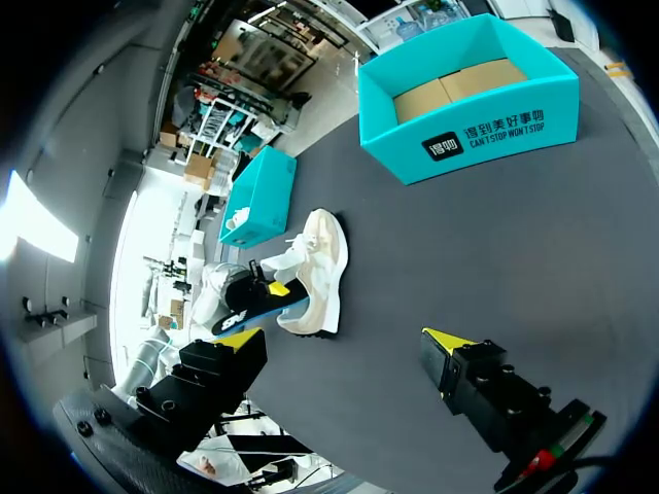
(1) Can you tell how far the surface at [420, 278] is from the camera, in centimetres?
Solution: 34.3 centimetres
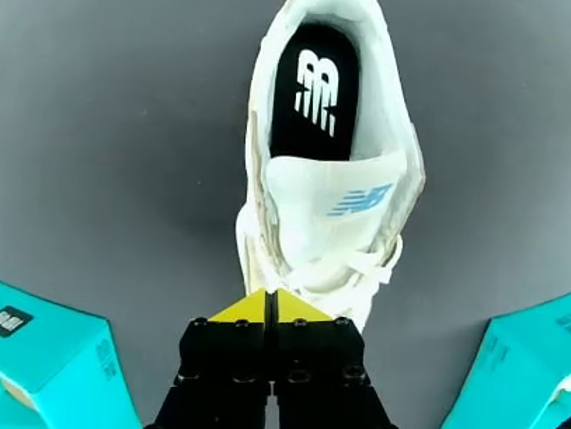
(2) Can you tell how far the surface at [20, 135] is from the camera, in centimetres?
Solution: 23.2 centimetres
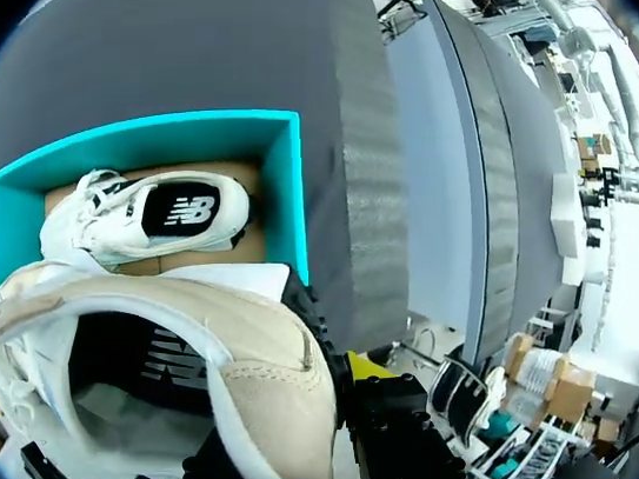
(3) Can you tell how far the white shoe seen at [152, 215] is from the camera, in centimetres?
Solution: 23.0 centimetres
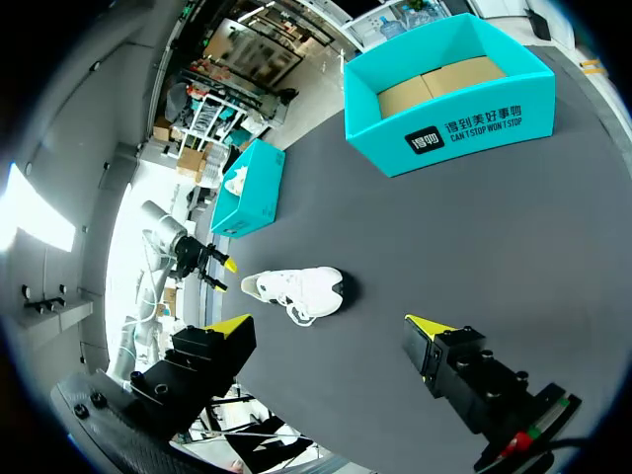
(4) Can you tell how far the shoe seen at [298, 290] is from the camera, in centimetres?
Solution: 40.6 centimetres
